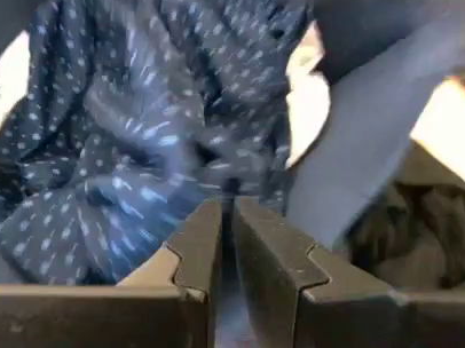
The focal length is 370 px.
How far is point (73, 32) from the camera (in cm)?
30.8
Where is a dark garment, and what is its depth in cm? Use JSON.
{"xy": [435, 240], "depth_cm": 37.2}
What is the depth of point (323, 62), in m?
0.363
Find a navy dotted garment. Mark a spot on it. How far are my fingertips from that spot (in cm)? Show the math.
Where the fingertips would meet: at (222, 212), depth ≈ 11.0 cm
Navy dotted garment: at (146, 131), depth ≈ 26.5 cm
Forward = object depth − fingertip depth = 26.5 − 11.0 = 15.5 cm
Right of the fingertips ≈ -4.0 cm
Down from the fingertips ≈ -3.1 cm
Straight-line distance = √(forward² + right² + down²) = √(15.5² + (-4.0)² + (-3.1)²) = 16.3 cm
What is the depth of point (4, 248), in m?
0.234
